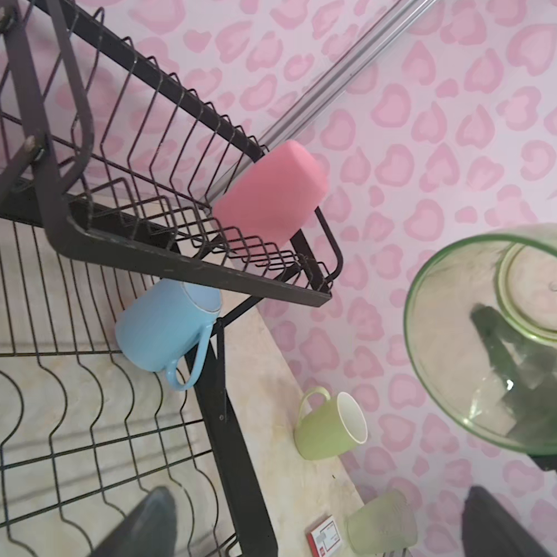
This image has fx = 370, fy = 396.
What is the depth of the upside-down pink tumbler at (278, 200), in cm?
33.8
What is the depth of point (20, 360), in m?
0.337
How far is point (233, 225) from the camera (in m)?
0.352
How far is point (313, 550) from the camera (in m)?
0.529
